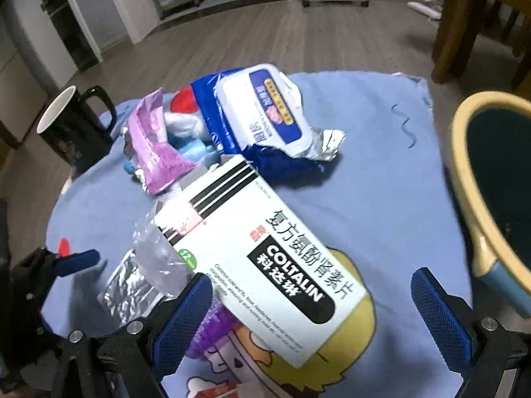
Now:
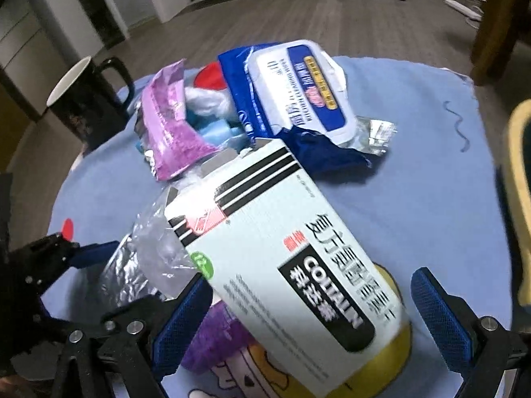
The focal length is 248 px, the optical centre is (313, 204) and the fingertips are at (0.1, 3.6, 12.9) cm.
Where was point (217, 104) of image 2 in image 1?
[193, 126]
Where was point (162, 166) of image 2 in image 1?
[152, 182]
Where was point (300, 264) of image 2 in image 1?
[265, 251]
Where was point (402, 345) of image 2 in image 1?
[365, 317]
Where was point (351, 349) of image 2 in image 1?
[317, 320]
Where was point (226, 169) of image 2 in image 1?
[200, 182]
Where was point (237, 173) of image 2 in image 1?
[208, 184]
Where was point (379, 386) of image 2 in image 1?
[352, 357]
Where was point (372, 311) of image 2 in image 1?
[330, 286]
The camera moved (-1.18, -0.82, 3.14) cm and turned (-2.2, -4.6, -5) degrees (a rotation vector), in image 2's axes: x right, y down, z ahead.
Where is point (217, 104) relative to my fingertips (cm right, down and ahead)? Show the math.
In image 1: (193, 126)
Lens distortion: too large to triangulate
Depth by eye ≈ 18.5 cm
Right of the camera ≈ -8.0 cm
Down from the camera ≈ -8.4 cm
From the fingertips = (right, down, depth) − fingertips = (-8.0, -8.4, 18.5) − (0.1, 3.6, 12.9) = (-8.1, -12.0, 5.6) cm
Between the fingers? no
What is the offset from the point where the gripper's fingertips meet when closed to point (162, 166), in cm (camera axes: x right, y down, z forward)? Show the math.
In image 1: (152, 182)
Lens distortion: too large to triangulate
Depth by eye ≈ 13.2 cm
Right of the camera ≈ -9.4 cm
Down from the camera ≈ -2.3 cm
From the fingertips = (right, down, depth) − fingertips = (-9.4, -2.3, 13.2) − (0.1, 3.6, 12.9) = (-9.5, -5.9, 0.3) cm
Between the fingers? no
